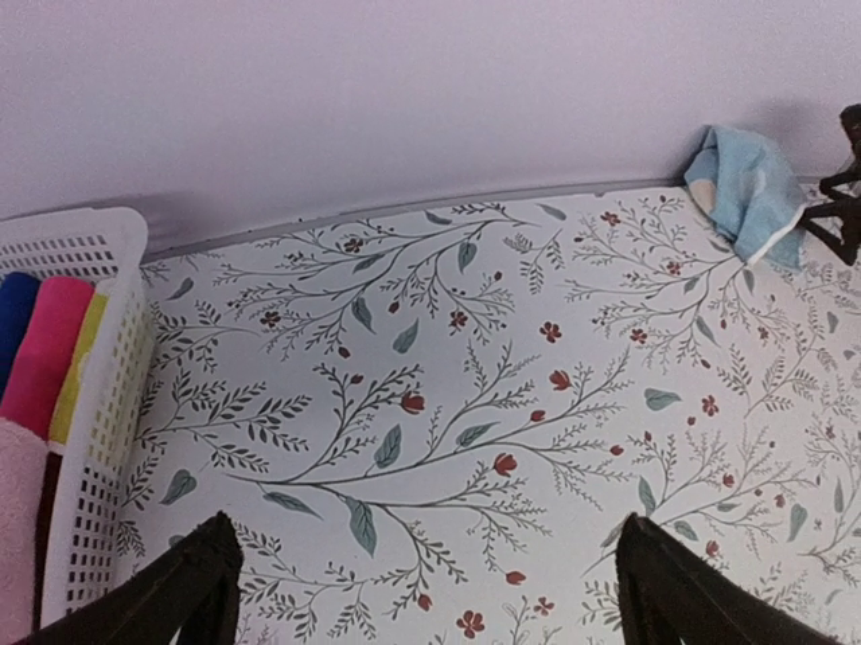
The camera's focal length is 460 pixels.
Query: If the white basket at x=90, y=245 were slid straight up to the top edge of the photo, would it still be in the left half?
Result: Yes
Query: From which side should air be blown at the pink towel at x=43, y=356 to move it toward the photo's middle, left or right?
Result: Left
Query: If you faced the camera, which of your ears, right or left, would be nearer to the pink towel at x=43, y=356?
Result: Right
